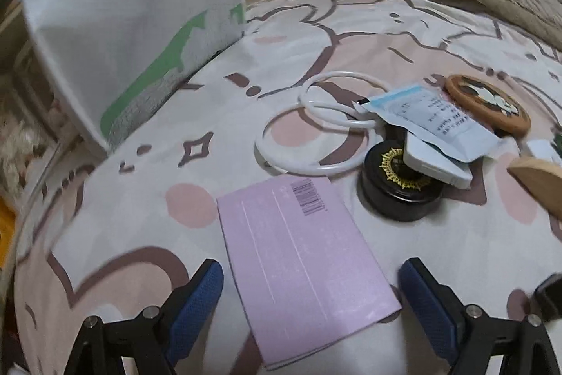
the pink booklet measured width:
0.068 m
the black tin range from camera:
0.116 m
